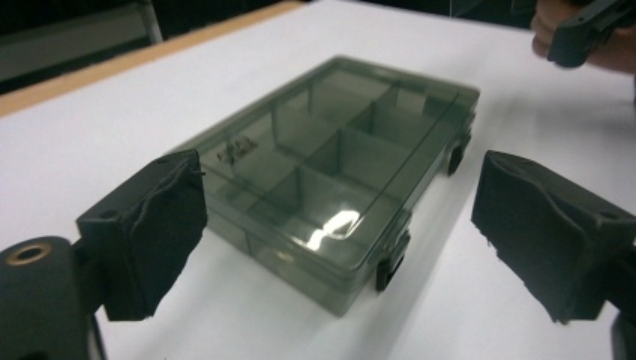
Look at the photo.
How far back from the lens is pixel column 630, row 204? Roughly is fine.

23cm

distance from camera to pixel column 480, row 114? Roughly is fine.

32cm

Find the depth of pixel column 228, row 333. Roughly is fine.

16cm

How far does pixel column 233, row 143 lie from the point of view of this shot? Roughly is fine.

20cm

From the camera, how far is pixel column 290, row 90? Roughly is fine.

26cm

I'm trying to tell which is farther from the camera, pixel column 290, row 176 or pixel column 119, row 83.

Pixel column 119, row 83

What is the Euclidean distance between pixel column 233, row 143 and pixel column 630, row 204? Roughly is fine.

28cm

